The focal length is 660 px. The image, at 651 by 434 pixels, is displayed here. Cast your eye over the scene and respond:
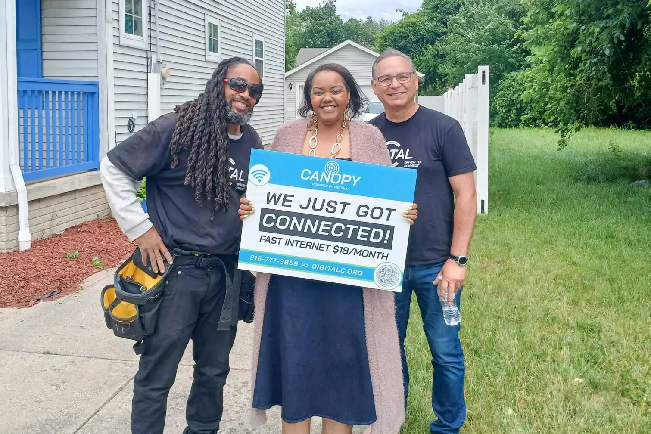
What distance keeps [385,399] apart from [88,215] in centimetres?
600

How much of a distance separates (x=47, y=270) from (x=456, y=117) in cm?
835

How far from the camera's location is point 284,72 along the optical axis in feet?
65.2

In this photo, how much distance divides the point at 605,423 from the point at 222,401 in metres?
1.95

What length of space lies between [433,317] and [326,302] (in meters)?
0.68

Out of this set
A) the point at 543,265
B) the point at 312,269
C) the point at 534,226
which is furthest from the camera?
the point at 534,226

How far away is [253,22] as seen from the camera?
16.1 metres

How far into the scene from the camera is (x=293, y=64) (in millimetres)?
47418

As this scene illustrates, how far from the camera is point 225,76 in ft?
9.15

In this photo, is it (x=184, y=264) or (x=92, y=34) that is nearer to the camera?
(x=184, y=264)

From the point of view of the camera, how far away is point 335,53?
39714 mm

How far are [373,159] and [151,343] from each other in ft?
3.91

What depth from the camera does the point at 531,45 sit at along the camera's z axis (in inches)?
536

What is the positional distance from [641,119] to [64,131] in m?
23.6

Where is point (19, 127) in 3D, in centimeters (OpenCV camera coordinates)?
(-345, -101, 736)

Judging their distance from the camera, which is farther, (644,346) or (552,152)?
(552,152)

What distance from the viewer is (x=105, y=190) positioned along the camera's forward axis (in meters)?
2.60

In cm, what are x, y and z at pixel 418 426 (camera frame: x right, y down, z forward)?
(49, 109, 343)

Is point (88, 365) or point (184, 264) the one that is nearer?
point (184, 264)

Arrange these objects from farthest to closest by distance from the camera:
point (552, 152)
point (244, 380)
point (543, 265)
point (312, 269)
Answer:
point (552, 152) → point (543, 265) → point (244, 380) → point (312, 269)

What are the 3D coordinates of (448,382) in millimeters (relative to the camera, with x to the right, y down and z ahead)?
(567, 760, 3041)

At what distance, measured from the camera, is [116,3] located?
28.8ft

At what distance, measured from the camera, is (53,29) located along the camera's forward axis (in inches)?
330
